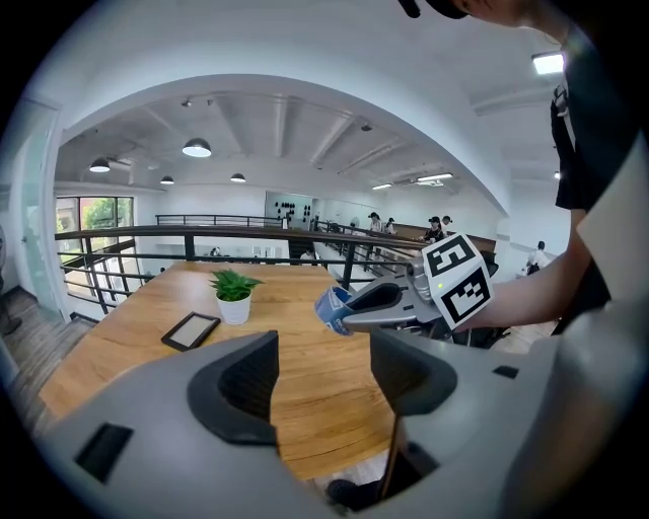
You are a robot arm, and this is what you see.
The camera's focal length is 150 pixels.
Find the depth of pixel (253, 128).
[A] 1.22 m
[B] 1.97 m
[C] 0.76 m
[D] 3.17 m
D
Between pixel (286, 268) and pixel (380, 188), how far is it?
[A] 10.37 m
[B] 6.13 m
B
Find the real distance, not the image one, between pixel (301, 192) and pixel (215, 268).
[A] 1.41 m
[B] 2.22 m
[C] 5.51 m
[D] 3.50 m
C
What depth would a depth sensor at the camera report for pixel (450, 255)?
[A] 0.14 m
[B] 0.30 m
A
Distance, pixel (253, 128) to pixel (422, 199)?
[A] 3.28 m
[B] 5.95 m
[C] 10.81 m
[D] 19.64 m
B
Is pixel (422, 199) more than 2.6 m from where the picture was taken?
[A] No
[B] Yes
B
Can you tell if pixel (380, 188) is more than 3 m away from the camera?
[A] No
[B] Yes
B
